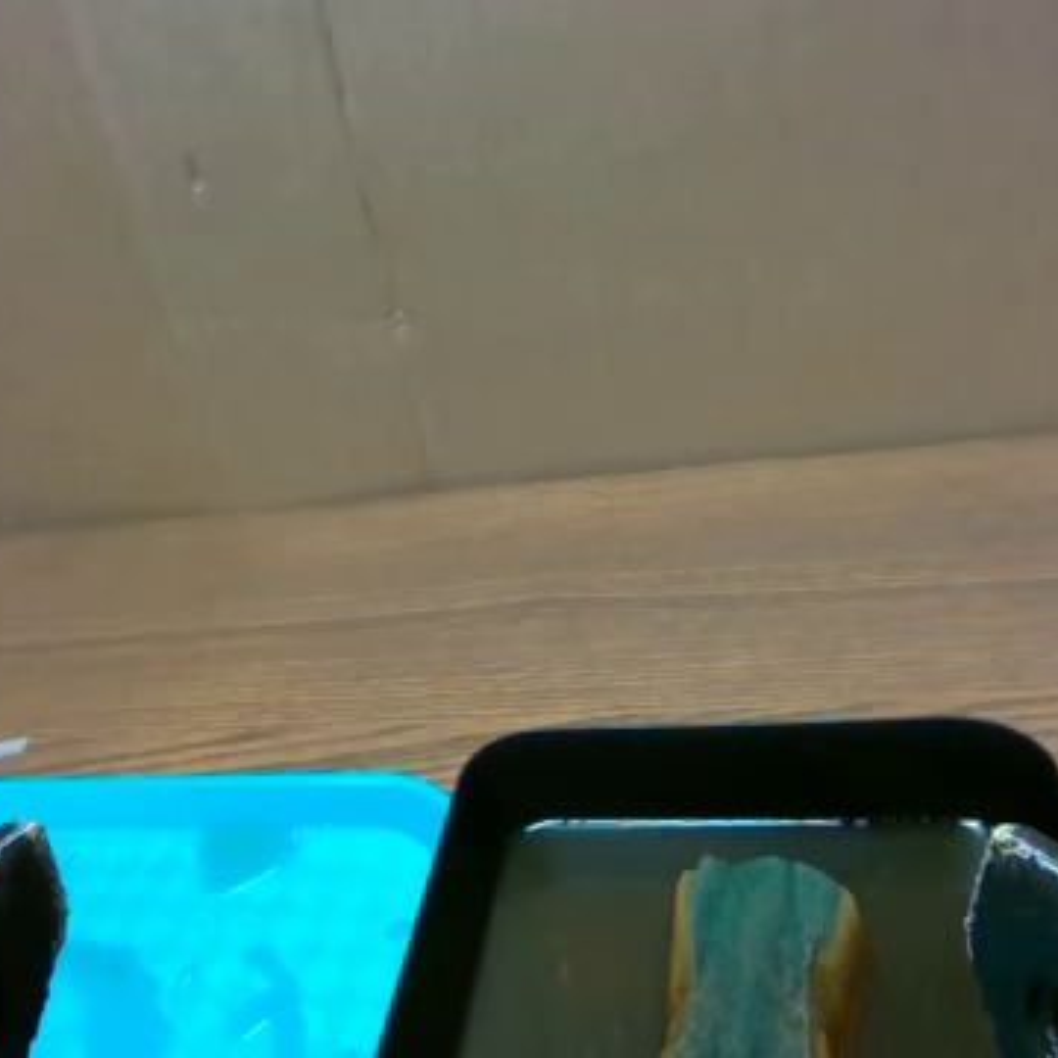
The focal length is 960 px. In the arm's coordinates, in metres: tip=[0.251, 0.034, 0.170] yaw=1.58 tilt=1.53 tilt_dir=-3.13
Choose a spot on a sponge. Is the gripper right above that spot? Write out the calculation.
Sponge: at (762, 947)
Going straight down, the gripper lands: below the picture
Error right in the picture: about 0.043 m
Error up in the picture: about 0.111 m
Picture right, in the arm's axes = (cos(yaw), sin(yaw)) = (cos(1.58), sin(1.58)) = (-0.009, 1.000)
Picture up, in the arm's axes = (-sin(yaw), cos(yaw)) = (-1.000, -0.009)
Move = error right * picture right + error up * picture up = 0.043 * (-0.009, 1.000) + 0.111 * (-1.000, -0.009) = (-0.111, 0.042) m
Target = tip + move = (0.251, 0.034) + (-0.111, 0.042) = (0.140, 0.076) m
Distance to move = sqrt((-0.111)^2 + 0.042^2) = 0.119 m
Lined up (within 0.02 m)? 0.119 >= 0.02, so no
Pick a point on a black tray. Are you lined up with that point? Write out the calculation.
Black tray: at (759, 756)
Going straight down, the gripper lands: below the picture
Error right in the picture: about 0.059 m
Error up in the picture: about 0.185 m
Picture right, in the arm's axes = (cos(yaw), sin(yaw)) = (cos(1.58), sin(1.58)) = (-0.009, 1.000)
Picture up, in the arm's axes = (-sin(yaw), cos(yaw)) = (-1.000, -0.009)
Move = error right * picture right + error up * picture up = 0.059 * (-0.009, 1.000) + 0.185 * (-1.000, -0.009) = (-0.186, 0.057) m
Target = tip + move = (0.251, 0.034) + (-0.186, 0.057) = (0.065, 0.091) m
Distance to move = sqrt((-0.186)^2 + 0.057^2) = 0.195 m
Lined up (within 0.02 m)? 0.195 >= 0.02, so no
